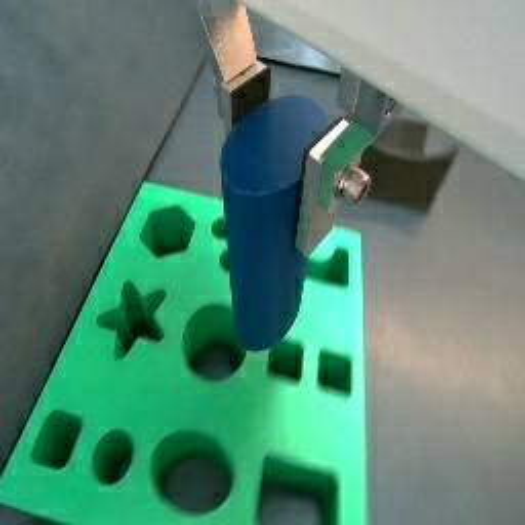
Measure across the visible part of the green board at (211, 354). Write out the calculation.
Physical size ~ 23.7 cm
Endpoints: (62, 354), (361, 354)
Size in pixels = 361 - 62 = 299 px
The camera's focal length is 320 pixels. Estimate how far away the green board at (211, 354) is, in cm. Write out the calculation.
Depth = focal length * physical size / size in pixels = 320 * 23.7 / 299 = 25.4 cm
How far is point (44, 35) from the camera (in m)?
0.336
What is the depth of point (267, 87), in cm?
14.6
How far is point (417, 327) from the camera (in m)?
0.338
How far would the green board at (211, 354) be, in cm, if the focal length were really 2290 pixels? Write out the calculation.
Depth = focal length * physical size / size in pixels = 2290 * 23.7 / 299 = 181.5 cm
